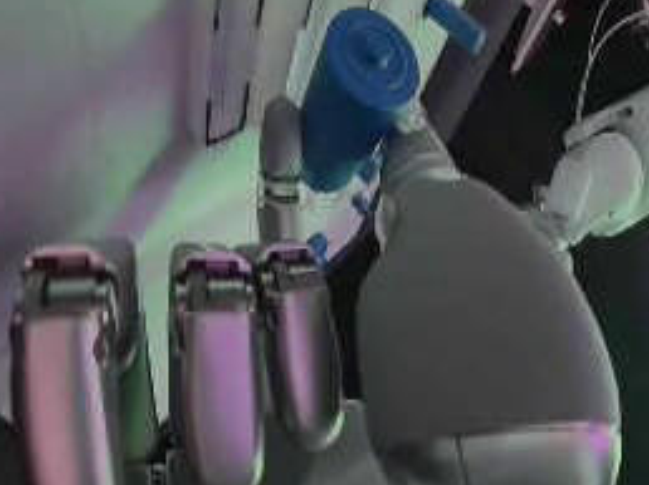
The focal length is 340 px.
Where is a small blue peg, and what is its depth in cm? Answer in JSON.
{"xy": [456, 21], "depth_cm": 19.7}
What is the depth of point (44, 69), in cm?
6.5
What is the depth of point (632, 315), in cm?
131.2
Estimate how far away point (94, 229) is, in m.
0.11
